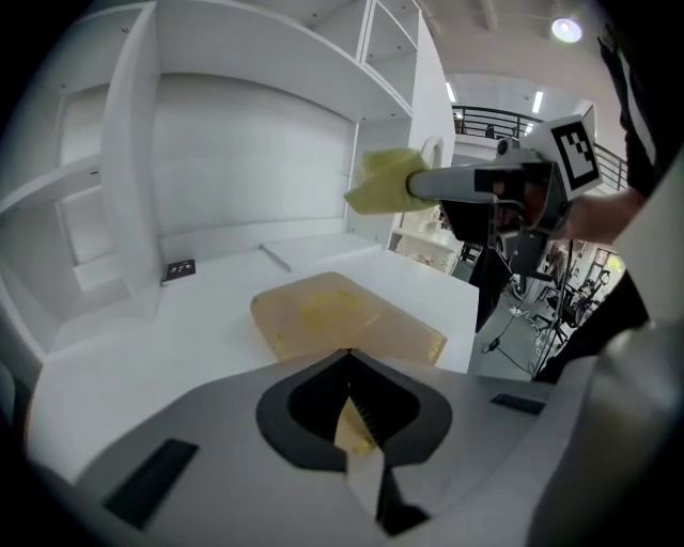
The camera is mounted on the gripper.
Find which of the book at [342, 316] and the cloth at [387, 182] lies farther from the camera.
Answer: the book
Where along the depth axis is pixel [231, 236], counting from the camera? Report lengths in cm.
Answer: 41.0 cm
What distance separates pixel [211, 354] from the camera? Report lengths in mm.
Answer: 162 mm
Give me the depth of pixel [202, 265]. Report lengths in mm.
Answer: 340 mm
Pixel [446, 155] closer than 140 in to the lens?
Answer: yes
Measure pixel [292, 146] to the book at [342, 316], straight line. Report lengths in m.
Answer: 0.559 m
